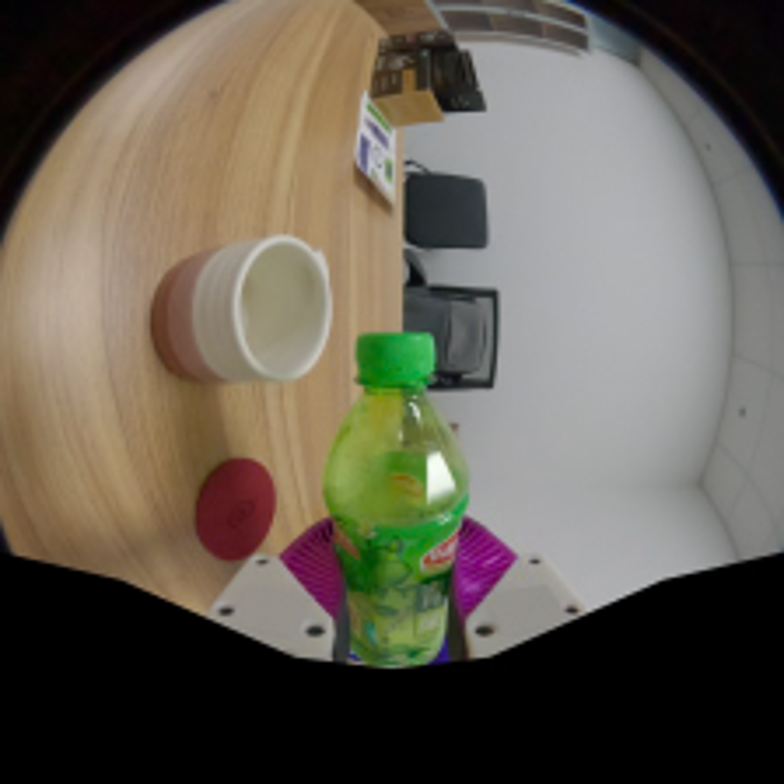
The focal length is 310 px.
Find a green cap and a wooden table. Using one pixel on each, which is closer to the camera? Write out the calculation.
Green cap: pixel (397, 355), depth ≈ 9.5 cm
Wooden table: pixel (194, 176), depth ≈ 12.6 cm
Comparison: 9.5 < 12.6
Closer to the camera: green cap
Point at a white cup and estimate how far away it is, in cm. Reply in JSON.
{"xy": [253, 306], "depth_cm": 18.6}
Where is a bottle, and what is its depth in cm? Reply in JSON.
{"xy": [397, 491], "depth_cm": 9.1}
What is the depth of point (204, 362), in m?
0.13
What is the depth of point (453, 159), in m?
1.27
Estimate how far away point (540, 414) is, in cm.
149.1
